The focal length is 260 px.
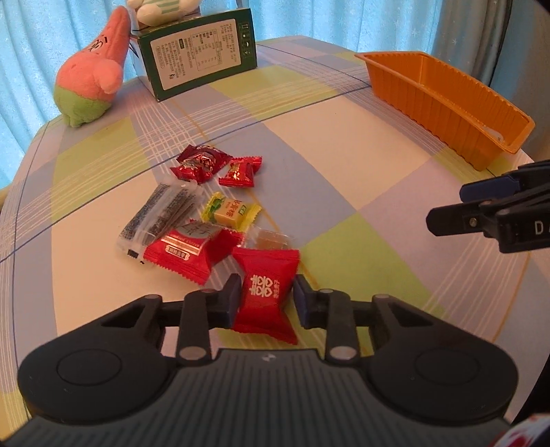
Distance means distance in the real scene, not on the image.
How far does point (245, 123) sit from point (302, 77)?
17.6 cm

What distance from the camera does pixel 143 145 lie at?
29.8cm

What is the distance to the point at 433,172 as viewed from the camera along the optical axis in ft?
0.809

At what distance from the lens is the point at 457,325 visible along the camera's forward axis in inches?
5.72

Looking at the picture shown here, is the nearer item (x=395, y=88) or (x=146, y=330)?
(x=146, y=330)

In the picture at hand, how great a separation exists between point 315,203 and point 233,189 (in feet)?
0.254

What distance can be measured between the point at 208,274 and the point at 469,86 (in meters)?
0.508

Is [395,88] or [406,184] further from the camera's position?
[395,88]

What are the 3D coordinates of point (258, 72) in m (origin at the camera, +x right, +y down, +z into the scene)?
(-0.018, -0.266, 0.420)

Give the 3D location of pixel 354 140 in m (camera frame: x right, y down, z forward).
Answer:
(0.102, -0.090, 0.282)

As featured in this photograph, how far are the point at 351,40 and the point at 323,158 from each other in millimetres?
746

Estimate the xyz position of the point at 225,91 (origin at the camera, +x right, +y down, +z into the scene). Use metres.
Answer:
(-0.068, -0.201, 0.375)

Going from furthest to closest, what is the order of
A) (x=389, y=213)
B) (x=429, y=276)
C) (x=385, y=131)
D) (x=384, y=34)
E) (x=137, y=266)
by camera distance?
1. (x=384, y=34)
2. (x=385, y=131)
3. (x=389, y=213)
4. (x=137, y=266)
5. (x=429, y=276)

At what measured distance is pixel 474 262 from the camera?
17.5 cm

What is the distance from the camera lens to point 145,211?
20.3cm

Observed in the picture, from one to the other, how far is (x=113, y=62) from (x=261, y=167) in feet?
1.140

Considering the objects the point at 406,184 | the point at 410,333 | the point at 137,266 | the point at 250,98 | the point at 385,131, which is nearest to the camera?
the point at 410,333

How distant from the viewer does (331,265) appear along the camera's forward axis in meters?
0.189

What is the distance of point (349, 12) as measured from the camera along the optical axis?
613mm

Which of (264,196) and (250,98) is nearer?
(264,196)

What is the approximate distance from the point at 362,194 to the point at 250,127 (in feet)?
0.527

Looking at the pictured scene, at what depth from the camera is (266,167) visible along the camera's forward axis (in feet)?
0.846

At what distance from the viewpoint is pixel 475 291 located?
159 millimetres
